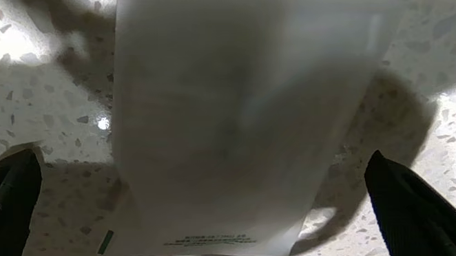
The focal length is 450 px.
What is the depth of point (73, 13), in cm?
10.6
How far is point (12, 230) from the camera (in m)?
0.115
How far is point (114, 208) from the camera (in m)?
0.148
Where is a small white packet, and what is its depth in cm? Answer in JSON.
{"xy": [257, 24], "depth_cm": 10.6}
